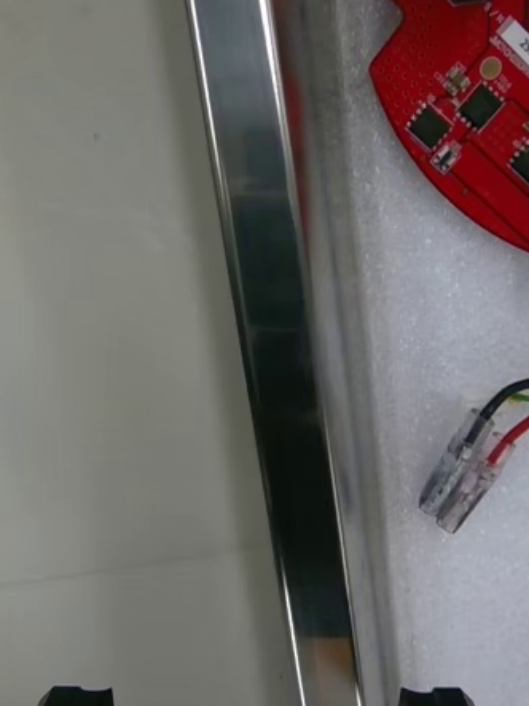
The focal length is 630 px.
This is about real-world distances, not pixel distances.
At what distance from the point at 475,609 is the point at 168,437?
7.6 cm

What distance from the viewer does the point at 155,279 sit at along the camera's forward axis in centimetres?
12.6

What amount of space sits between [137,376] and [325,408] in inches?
1.82

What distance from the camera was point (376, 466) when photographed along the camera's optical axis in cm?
12.6

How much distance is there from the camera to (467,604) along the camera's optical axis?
0.13m

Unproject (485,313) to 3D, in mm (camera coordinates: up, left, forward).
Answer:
(7, -42, 120)

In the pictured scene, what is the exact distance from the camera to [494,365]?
0.12 meters

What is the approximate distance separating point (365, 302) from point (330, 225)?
16 millimetres

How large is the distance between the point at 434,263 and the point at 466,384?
24 millimetres

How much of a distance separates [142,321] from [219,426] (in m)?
0.03

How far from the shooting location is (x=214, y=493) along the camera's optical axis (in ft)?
0.44

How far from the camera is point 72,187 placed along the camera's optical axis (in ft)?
0.40

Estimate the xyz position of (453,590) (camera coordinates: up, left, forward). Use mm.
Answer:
(-51, -40, 130)

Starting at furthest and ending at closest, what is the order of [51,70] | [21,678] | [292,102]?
[21,678]
[51,70]
[292,102]

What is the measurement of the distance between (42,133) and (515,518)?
0.12 meters

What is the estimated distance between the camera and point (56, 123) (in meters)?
0.12

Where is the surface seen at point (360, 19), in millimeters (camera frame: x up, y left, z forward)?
(56, -16, 110)

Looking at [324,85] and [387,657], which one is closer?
[324,85]

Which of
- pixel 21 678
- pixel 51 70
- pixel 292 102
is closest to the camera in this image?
pixel 292 102

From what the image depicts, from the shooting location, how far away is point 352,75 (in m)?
0.11

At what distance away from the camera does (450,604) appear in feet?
0.43

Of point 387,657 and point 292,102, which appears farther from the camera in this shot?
point 387,657

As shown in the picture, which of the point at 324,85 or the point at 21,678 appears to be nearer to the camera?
the point at 324,85
